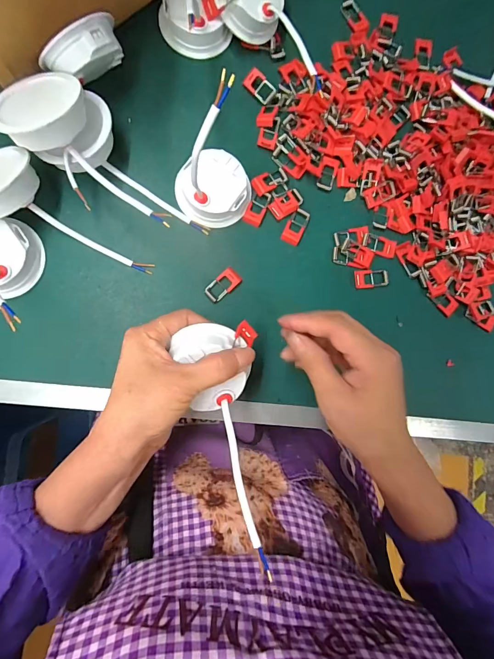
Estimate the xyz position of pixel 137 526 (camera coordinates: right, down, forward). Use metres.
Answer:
(-0.094, 0.170, 0.292)

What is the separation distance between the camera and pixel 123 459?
0.226 metres

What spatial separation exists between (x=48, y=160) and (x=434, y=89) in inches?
15.45

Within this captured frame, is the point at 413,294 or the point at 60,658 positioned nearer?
the point at 60,658

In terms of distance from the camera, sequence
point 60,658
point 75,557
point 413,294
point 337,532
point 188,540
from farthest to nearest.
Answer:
point 413,294 → point 337,532 → point 188,540 → point 75,557 → point 60,658

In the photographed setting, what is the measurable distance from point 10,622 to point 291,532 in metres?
0.201

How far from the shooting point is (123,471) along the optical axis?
233mm

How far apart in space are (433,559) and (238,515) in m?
0.152

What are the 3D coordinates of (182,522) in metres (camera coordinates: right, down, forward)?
(-0.054, 0.161, 0.282)

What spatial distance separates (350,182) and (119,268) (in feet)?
0.808

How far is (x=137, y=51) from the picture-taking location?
0.327 meters

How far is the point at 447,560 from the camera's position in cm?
24.7

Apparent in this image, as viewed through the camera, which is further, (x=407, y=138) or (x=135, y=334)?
(x=407, y=138)

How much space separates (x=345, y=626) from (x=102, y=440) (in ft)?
0.632

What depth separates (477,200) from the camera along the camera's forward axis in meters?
0.368

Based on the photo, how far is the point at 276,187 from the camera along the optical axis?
0.336 metres

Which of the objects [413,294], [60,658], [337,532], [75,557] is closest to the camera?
[60,658]

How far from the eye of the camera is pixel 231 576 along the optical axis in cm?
22.6

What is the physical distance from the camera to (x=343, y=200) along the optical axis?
0.351 m

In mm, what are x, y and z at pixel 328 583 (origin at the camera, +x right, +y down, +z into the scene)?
(59, 182, 242)

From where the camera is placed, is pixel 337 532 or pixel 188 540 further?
pixel 337 532

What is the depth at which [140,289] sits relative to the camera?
12.51 inches

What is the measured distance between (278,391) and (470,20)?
0.610 metres
